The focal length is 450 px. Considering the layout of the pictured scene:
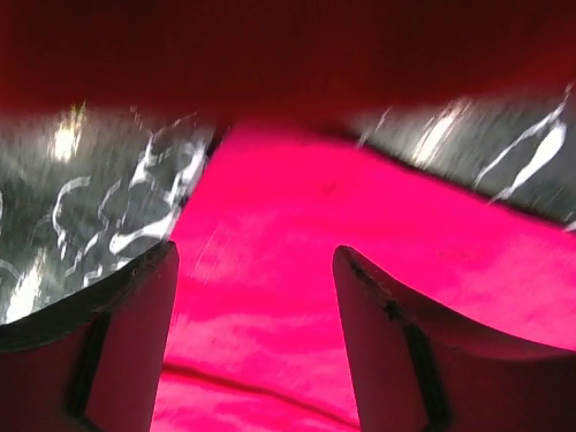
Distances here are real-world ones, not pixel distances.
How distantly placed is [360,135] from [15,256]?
0.465 ft

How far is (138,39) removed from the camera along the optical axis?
131 millimetres

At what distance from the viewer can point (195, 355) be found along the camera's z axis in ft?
0.706

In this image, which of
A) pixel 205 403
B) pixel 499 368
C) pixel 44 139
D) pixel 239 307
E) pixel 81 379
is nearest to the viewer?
pixel 499 368

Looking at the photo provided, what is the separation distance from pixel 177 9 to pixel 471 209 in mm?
132

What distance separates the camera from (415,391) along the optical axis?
0.078 meters

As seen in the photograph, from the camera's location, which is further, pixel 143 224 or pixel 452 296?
pixel 452 296

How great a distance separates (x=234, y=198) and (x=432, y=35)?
8.7 cm

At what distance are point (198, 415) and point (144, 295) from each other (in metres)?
0.156

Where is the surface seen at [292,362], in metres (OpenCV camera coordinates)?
(0.002, 0.072, 0.225)

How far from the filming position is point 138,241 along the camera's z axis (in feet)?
0.573

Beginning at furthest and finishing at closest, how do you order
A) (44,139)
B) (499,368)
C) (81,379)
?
(44,139), (81,379), (499,368)

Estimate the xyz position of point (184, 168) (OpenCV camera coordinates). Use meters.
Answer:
(-0.037, -0.017, 0.158)

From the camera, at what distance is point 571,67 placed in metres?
0.153

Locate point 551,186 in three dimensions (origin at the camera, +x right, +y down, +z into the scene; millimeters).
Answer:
(103, -12, 181)

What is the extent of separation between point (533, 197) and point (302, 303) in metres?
0.104

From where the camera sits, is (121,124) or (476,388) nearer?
(476,388)

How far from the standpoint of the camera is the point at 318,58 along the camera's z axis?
0.141 meters

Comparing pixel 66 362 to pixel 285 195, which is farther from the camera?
pixel 285 195

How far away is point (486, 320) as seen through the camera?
22.2cm

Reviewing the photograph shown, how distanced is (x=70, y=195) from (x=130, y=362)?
83mm

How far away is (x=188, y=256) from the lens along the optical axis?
0.594 ft

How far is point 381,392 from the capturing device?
99mm
